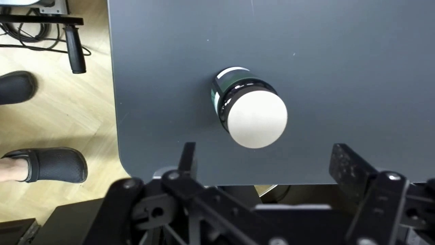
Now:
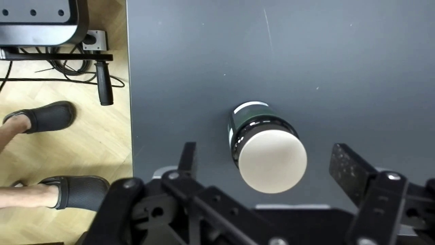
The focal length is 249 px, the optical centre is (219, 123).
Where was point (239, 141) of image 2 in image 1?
[226, 103]
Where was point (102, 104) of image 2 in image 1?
[74, 72]
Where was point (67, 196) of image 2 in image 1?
[38, 169]
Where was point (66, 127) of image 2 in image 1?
[28, 99]
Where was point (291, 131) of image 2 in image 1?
[272, 91]
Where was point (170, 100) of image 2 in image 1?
[153, 66]
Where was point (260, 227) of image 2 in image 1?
on the gripper
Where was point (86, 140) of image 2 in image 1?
[51, 112]
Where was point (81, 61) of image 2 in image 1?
[39, 26]
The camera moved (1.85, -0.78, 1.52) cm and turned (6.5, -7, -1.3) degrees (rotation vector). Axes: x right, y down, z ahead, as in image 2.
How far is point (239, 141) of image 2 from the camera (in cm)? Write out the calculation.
In image 1: (226, 103)
Lens distortion: small
With the camera's turn undone = (226, 103) rotated by (-6.5, 7, 1.3) degrees = (257, 132)
Shift in x = 257 - 239 = 18 px
Pixels from centre = 257 - 219 = 38 px
Depth = (focal length * move right - pixels from centre * move ahead) / shift = (249 * 1.85 - 38 * 1.52) / 18 = (460.65 - 57.76) / 18 = 402.89 / 18 = 22.4 cm
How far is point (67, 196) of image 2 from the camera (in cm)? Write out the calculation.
In image 1: (38, 169)
Lens distortion: small
With the camera's turn undone = (38, 169) rotated by (-6.5, 7, 1.3) degrees = (76, 191)
Shift in x = 76 - 67 = 9 px, too small to triangulate
Estimated depth: about 78.5 cm
